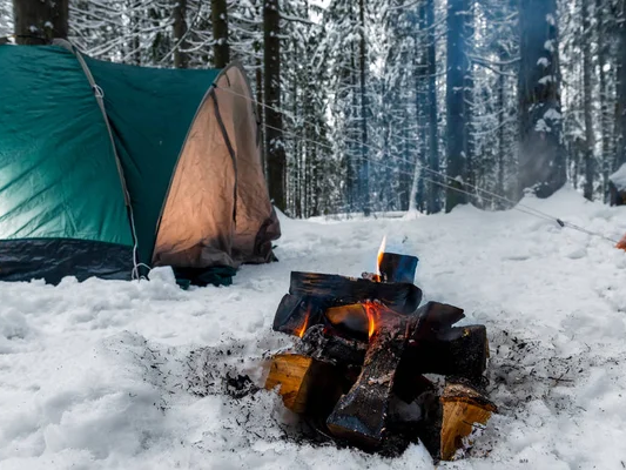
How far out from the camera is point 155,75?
5.50 meters

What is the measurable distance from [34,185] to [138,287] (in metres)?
1.67

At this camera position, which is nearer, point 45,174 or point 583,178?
point 45,174

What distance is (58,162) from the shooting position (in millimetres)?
4583

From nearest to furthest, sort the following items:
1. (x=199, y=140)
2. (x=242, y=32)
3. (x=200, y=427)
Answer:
(x=200, y=427) < (x=199, y=140) < (x=242, y=32)

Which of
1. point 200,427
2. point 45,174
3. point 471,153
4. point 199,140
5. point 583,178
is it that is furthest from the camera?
point 583,178

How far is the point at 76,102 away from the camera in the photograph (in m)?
4.82

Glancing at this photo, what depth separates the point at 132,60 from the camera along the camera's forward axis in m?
15.4

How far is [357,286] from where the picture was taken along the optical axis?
2.77 meters

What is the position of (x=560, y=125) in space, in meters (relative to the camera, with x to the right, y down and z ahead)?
(3.68, -1.63, 6.66)

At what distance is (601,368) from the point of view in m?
2.28

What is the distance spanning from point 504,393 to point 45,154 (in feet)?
15.2

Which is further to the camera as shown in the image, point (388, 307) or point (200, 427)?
point (388, 307)

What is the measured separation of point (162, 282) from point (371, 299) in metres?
2.18

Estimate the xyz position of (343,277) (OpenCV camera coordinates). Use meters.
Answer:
(0.19, 0.27, 2.79)

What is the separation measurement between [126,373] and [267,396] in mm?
657

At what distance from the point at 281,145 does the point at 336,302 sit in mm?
8384

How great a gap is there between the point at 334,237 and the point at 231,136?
8.13 ft

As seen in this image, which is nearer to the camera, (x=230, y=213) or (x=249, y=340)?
(x=249, y=340)

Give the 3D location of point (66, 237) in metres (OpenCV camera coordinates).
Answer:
(-2.39, 0.03, 4.40)

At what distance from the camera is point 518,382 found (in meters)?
2.29

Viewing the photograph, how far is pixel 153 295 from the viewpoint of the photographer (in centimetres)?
388

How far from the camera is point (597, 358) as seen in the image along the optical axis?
2.42 metres
